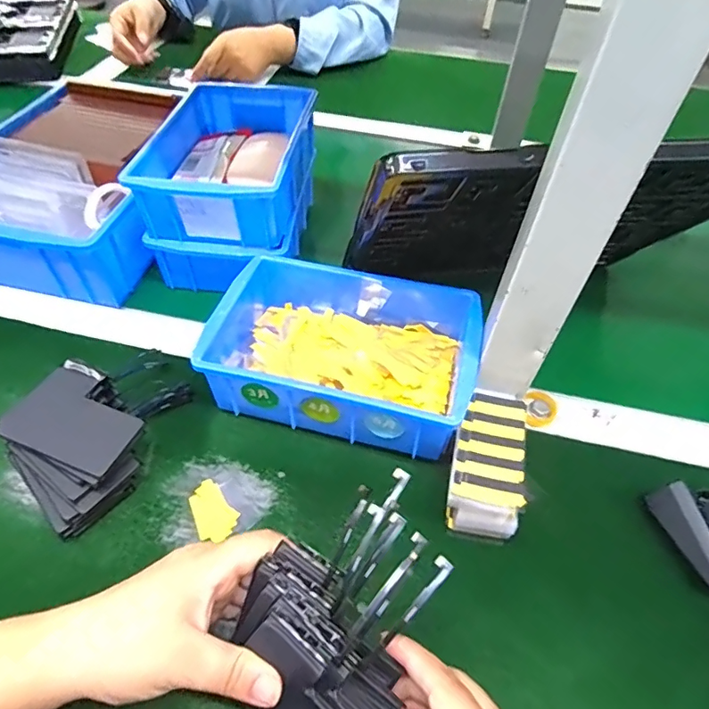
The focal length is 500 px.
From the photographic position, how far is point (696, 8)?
7.44 inches

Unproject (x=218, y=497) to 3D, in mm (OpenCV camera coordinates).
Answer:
(-97, 101, 355)

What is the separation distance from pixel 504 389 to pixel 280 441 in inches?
6.82

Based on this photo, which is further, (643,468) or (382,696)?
(643,468)

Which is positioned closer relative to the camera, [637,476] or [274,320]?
[637,476]

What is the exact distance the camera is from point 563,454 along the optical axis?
388 mm

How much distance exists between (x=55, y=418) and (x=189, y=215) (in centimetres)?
19.3

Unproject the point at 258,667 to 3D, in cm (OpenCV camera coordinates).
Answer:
(-4.6, 15.0, 24.1)

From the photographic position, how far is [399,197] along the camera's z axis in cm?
31.9

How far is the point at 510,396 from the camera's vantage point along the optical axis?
14.75 inches

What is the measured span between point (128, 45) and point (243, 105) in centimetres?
39.4

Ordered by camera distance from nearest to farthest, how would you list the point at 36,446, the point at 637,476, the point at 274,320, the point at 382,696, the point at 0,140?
the point at 382,696 → the point at 36,446 → the point at 637,476 → the point at 274,320 → the point at 0,140

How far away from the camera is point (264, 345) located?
41.5 cm

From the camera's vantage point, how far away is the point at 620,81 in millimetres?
212

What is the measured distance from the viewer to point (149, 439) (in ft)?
1.261

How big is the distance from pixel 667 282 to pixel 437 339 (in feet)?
1.008

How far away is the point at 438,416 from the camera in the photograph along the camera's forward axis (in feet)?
1.099

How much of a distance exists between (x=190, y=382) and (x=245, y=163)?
0.219 meters

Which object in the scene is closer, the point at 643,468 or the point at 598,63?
the point at 598,63

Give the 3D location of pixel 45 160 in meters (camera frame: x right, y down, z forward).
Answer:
(-0.303, -0.191, 0.489)

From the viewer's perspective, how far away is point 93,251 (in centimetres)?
41.7

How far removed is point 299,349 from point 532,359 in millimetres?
180

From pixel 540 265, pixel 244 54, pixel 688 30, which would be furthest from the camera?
pixel 244 54
